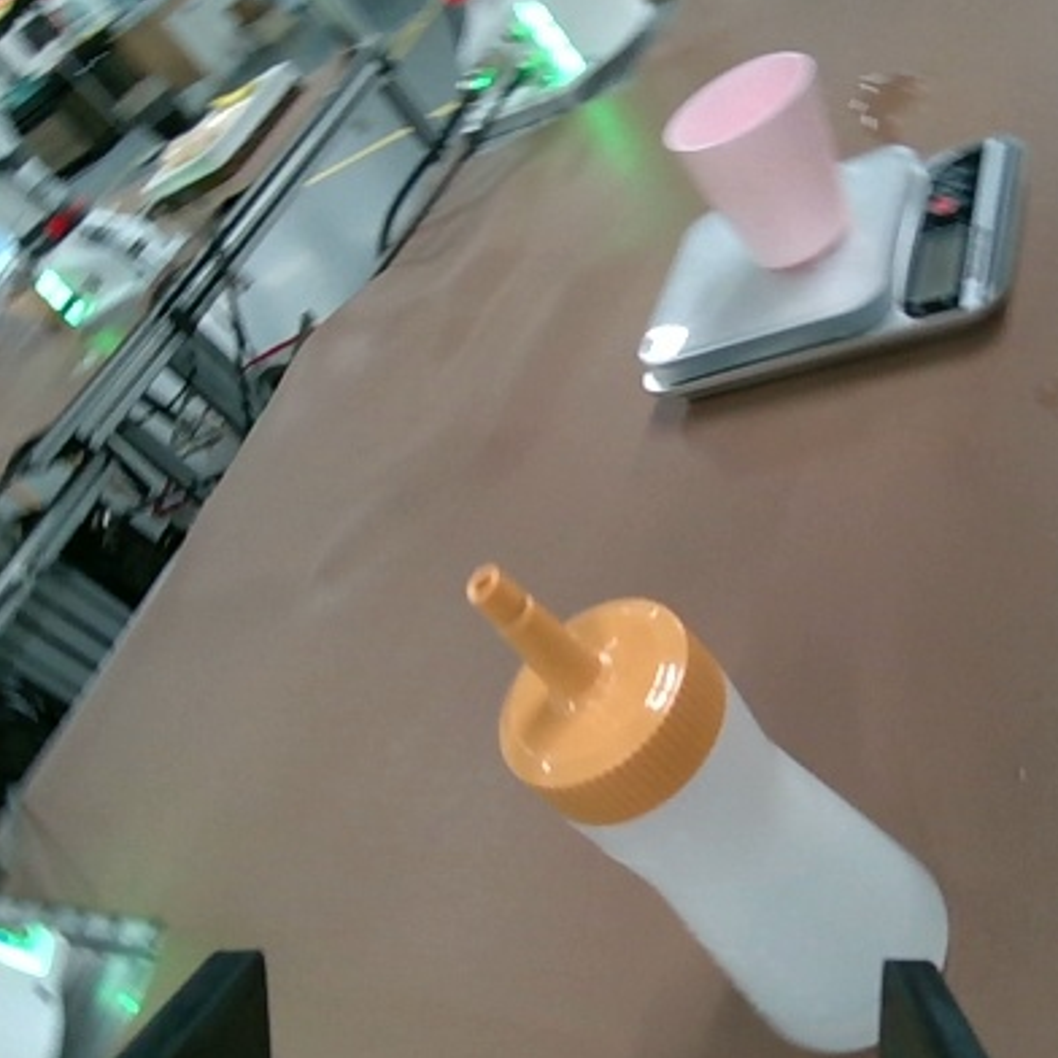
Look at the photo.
Q: Next: overall length of the pink cup located at [748, 136].
A: 10.2 cm
Q: Does the pink cup located at [748, 136] fit in 3 cm of space side to side? (yes/no)
A: no
Q: Which one's further back, the pink cup located at [748, 136] or the bottle located at [630, 730]?
A: the pink cup
